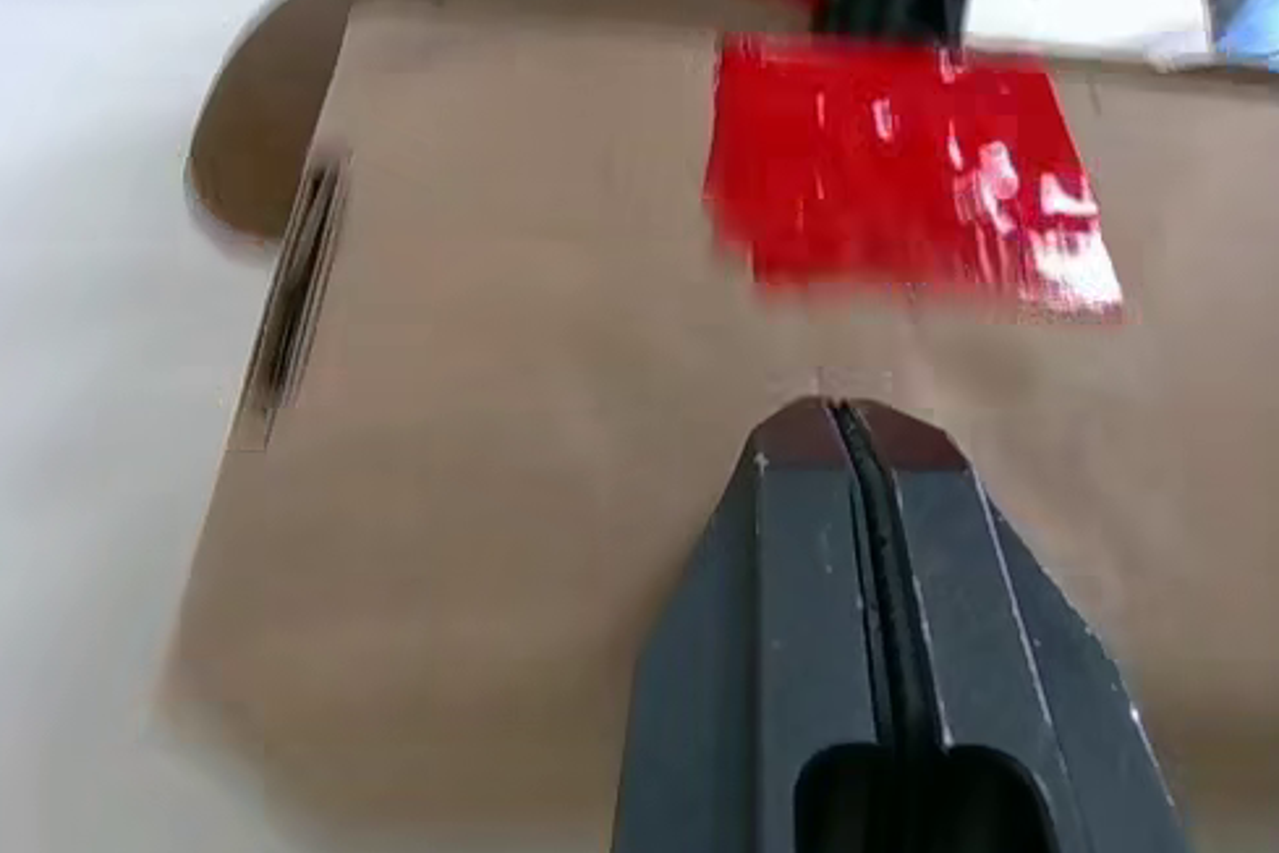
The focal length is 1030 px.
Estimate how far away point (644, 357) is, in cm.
11.6
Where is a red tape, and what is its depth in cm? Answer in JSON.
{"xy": [908, 168], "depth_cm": 13.8}
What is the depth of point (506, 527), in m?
0.100
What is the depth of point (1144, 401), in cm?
12.1
